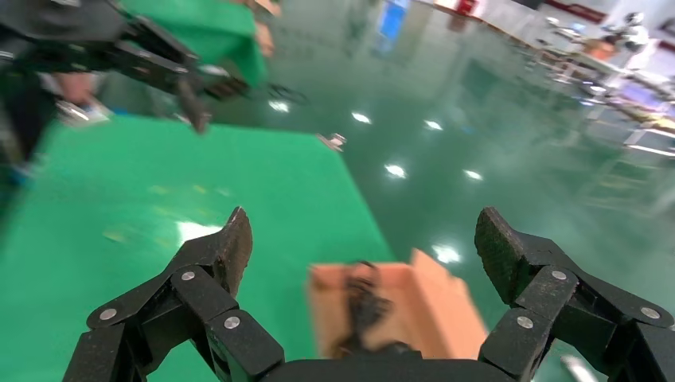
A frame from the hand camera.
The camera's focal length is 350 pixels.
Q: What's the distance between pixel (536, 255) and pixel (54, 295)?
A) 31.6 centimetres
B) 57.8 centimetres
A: B
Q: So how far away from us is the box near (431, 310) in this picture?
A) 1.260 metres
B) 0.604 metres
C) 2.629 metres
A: B
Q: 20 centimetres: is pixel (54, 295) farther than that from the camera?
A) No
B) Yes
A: B
